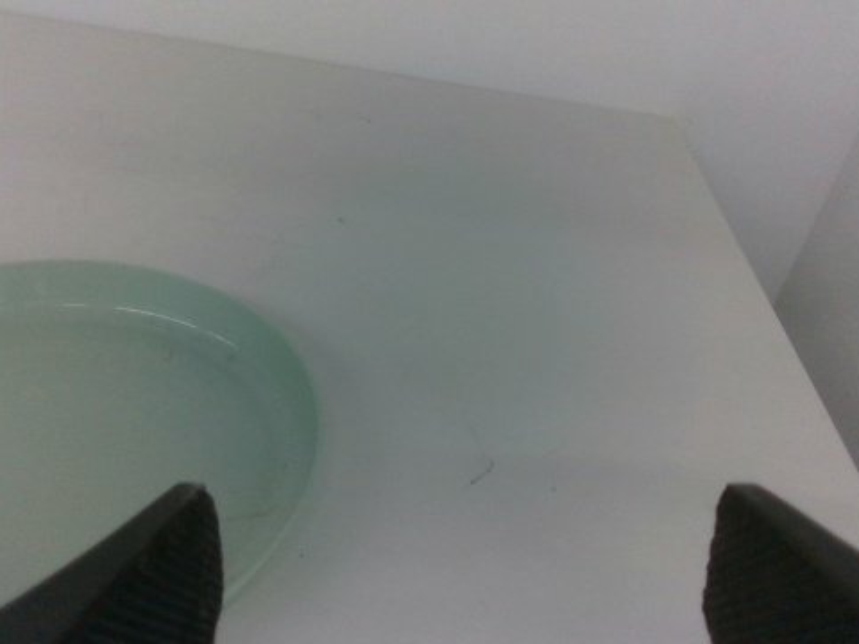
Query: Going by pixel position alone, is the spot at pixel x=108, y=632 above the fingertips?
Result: No.
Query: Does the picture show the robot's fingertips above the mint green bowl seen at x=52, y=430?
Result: No.
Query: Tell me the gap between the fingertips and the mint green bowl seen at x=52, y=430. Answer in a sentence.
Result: The distance separating the mint green bowl seen at x=52, y=430 from the fingertips is 22 cm.
